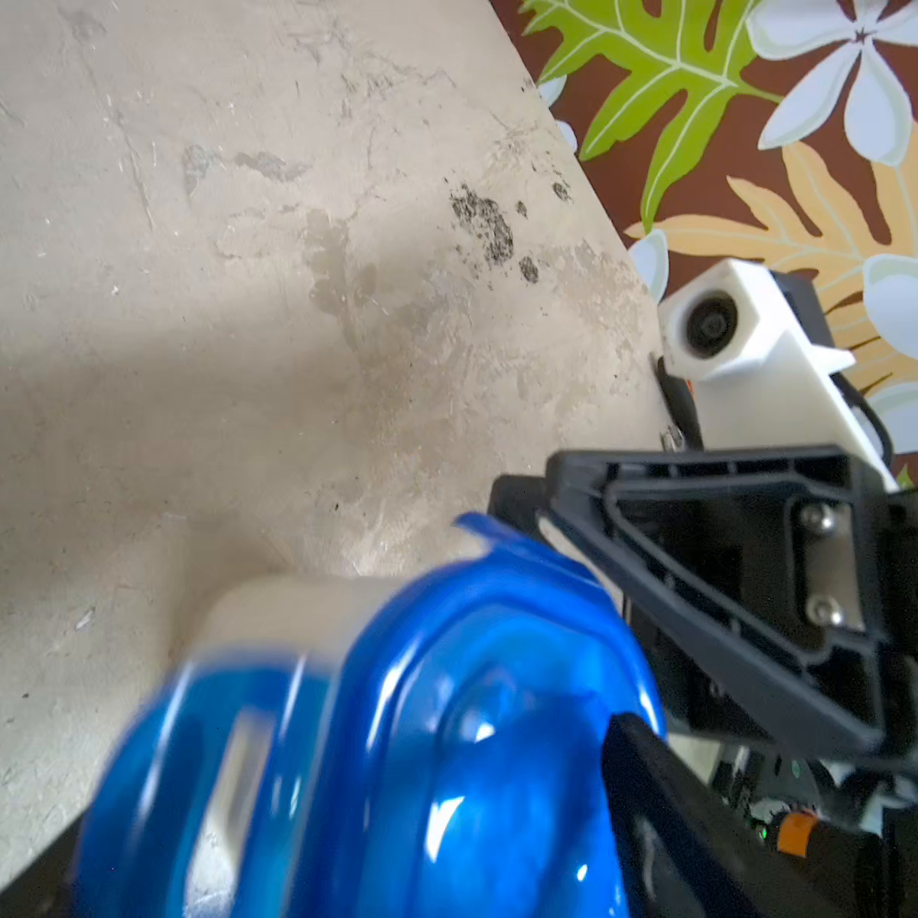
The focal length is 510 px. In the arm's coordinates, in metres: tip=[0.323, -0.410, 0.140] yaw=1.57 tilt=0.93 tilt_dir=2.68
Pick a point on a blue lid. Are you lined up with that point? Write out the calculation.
Blue lid: pixel (434, 715)
Where the gripper would land, going straight down: (410, 744)
Offset right in the image ≈ -0.007 m (measured parallel to the ground, though from here the point appears right of the landing spot)
Offset up in the image ≈ 0.007 m
Image right, in the arm's axes = (cos(yaw), sin(yaw)) = (cos(1.57), sin(1.57)) = (0.001, 1.000)
Image up, in the arm's axes = (-sin(yaw), cos(yaw)) = (-1.000, 0.001)
Move = offset right × image right + offset up × image up = -0.007 × (0.001, 1.000) + 0.007 × (-1.000, 0.001) = (-0.007, -0.007) m
Goal = tip + move = (0.323, -0.410) + (-0.007, -0.007) = (0.316, -0.417) m
Distance to move = √((-0.007)² + (-0.007)²) = 0.010 m
Lined up (within 0.02 m)? 0.010 < 0.02, so yes
